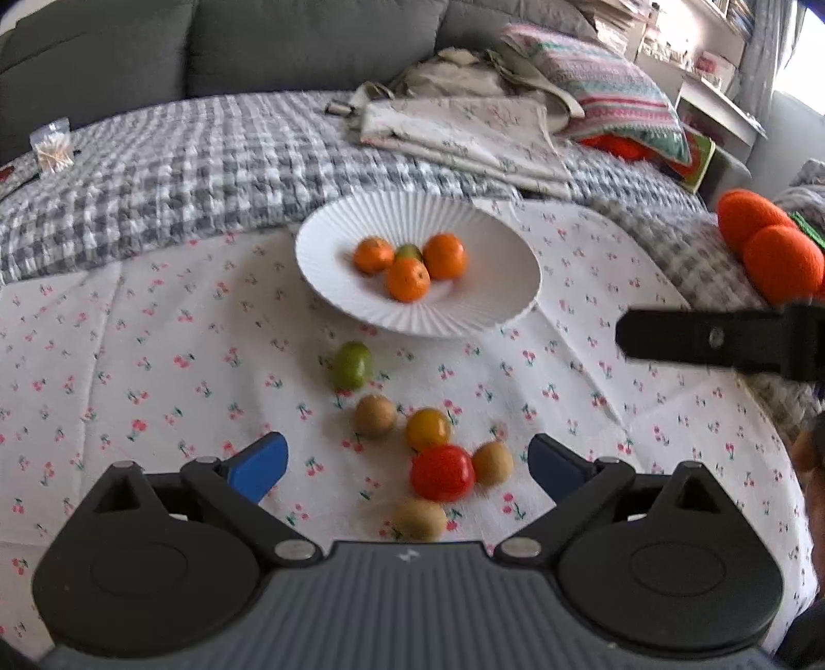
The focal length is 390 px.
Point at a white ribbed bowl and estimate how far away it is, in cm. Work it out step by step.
Location: (499, 284)
Edge pixels: (295, 245), (540, 283)
Size in the image = sqrt((540 - 295)**2 + (283 - 245)**2) = 248 px
True size ~ 20.9 cm
Distance from the camera = focal length * true size / size in the image = 390 * 20.9 / 248 = 32.9 cm
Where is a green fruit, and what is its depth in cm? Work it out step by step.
Location: (353, 359)
Edge pixels: (352, 341), (352, 389)
Size in the image = 389 - 341 = 48 px
True size ~ 3.3 cm
Distance from the camera = focal length * true size / size in the image = 390 * 3.3 / 48 = 26.8 cm
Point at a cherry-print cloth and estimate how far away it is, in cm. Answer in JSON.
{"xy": [161, 359], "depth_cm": 25.8}
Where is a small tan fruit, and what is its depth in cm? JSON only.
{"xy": [494, 459], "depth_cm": 22.0}
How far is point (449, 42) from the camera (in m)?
0.72
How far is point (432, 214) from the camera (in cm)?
38.9
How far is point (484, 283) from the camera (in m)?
0.34
